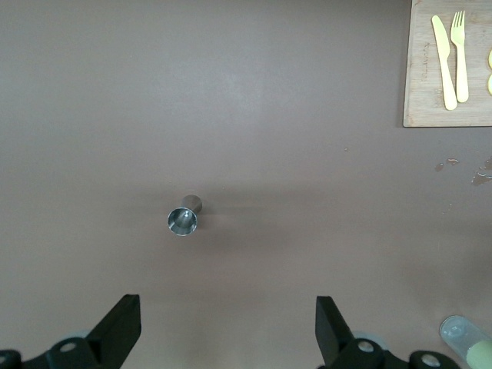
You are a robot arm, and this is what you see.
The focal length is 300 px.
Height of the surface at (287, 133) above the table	0 cm.
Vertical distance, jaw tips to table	43 cm.
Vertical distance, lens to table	58 cm.
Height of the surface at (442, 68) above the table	2 cm.
